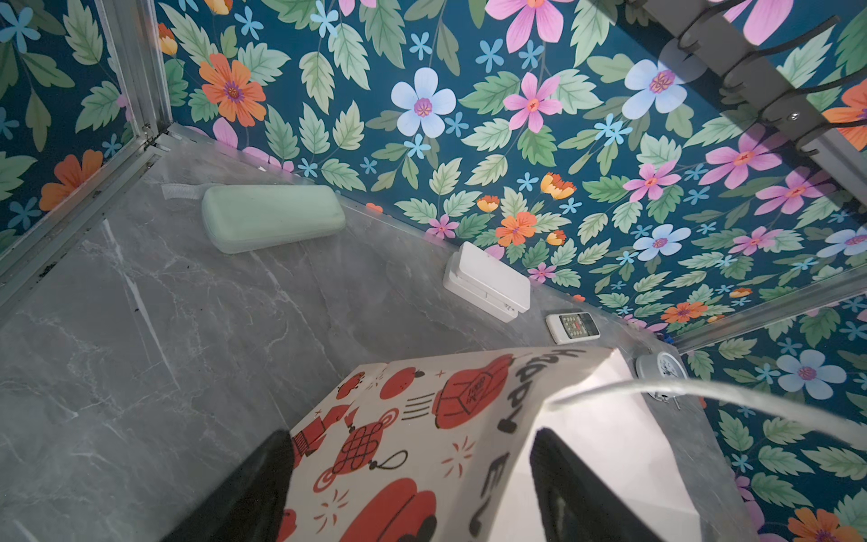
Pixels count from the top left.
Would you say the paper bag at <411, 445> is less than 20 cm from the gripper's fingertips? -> yep
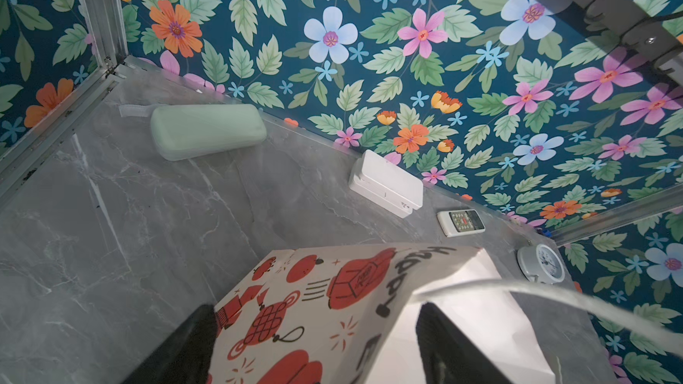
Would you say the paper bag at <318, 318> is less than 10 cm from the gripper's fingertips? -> yep
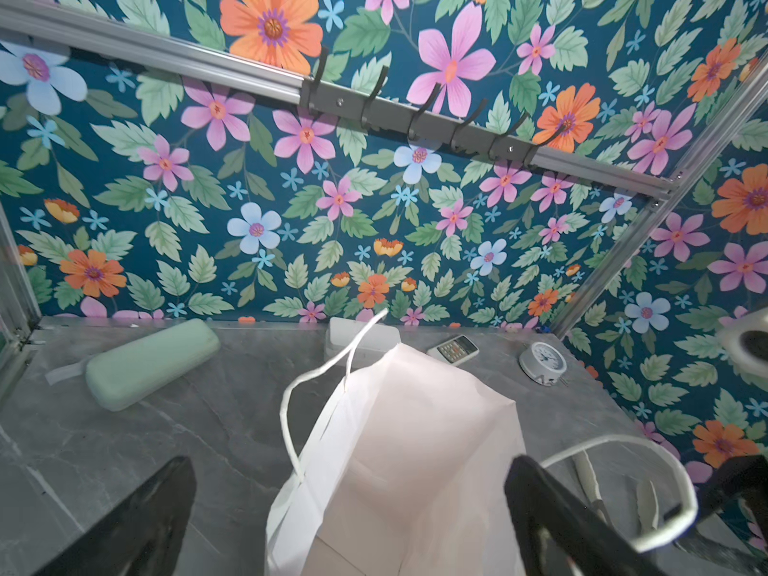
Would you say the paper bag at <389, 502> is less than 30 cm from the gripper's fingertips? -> nope
